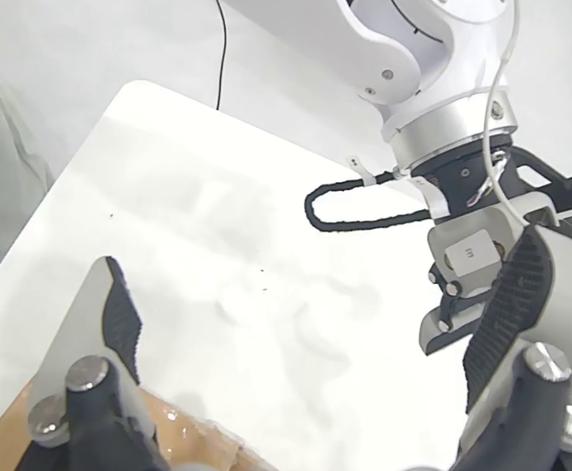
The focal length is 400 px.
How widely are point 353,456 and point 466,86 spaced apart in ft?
1.236

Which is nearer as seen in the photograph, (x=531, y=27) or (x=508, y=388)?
(x=508, y=388)

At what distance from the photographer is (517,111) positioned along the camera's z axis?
190.2 cm

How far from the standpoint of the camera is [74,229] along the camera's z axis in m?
0.427

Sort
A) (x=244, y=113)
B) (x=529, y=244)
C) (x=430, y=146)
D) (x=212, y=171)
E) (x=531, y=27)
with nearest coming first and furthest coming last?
(x=529, y=244) < (x=430, y=146) < (x=212, y=171) < (x=244, y=113) < (x=531, y=27)

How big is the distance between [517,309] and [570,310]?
0.48 inches

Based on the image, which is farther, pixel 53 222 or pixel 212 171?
pixel 212 171

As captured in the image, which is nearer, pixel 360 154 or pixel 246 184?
pixel 246 184

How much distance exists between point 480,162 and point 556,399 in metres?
0.170

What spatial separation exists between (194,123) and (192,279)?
8.34 inches

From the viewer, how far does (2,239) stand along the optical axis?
652 mm

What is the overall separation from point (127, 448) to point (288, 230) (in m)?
0.432

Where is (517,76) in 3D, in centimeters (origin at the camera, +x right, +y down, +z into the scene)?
(124.7, -87.4, 204.4)

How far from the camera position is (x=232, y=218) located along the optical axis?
483 mm

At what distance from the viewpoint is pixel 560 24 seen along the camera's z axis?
8.465 ft

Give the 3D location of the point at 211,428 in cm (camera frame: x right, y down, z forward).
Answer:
(-4.5, 11.3, 23.0)

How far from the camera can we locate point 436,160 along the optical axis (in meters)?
0.220

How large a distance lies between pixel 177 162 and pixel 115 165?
68 mm

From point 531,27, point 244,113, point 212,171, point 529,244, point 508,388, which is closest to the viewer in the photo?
point 508,388

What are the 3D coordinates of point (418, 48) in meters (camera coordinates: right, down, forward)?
(0.071, -0.103, 0.213)

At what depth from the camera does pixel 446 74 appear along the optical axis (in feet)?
0.677

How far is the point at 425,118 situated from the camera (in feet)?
0.710

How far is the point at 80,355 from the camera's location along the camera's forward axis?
90mm
